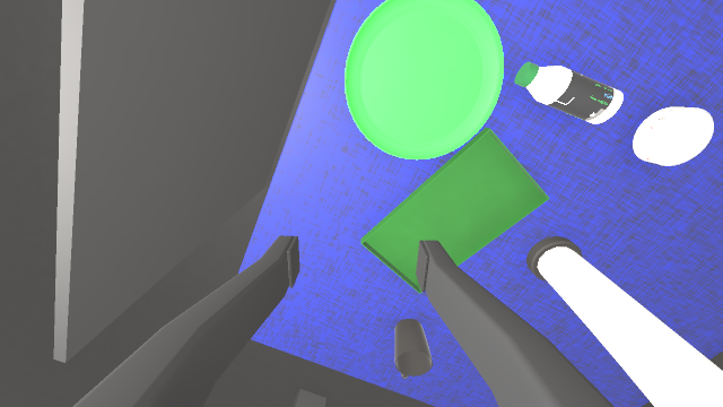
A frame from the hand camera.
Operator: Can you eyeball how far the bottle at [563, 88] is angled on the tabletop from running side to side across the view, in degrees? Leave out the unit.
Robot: 20
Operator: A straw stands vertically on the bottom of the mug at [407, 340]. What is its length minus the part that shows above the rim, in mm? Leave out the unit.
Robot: 79
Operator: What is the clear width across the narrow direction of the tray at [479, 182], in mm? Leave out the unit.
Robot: 161
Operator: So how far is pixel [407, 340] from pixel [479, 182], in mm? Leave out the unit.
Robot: 338
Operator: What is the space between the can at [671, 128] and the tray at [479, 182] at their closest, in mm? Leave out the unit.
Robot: 143
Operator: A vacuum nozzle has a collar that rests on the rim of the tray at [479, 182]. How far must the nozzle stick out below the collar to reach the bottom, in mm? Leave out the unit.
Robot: 17
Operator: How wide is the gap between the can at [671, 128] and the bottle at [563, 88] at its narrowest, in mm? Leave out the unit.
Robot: 82
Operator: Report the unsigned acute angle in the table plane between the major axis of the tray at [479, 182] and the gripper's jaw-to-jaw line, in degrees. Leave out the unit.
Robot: 48
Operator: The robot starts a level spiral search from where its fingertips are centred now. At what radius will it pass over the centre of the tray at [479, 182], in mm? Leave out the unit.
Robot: 199
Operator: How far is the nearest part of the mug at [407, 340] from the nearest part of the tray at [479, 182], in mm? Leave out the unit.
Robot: 84
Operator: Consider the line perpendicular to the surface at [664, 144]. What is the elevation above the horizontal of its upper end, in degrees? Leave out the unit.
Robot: 90
